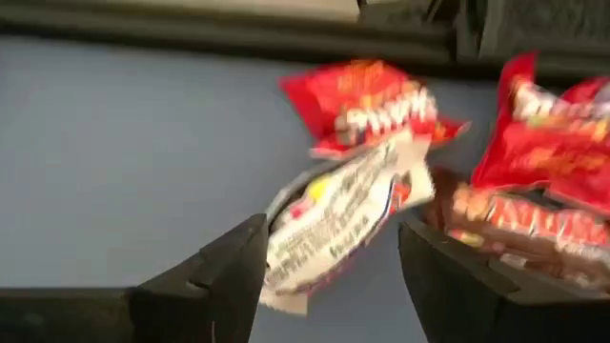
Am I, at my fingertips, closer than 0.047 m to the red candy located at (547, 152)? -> No.
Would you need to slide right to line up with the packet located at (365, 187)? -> Yes.
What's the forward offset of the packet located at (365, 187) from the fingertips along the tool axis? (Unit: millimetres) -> 23 mm.
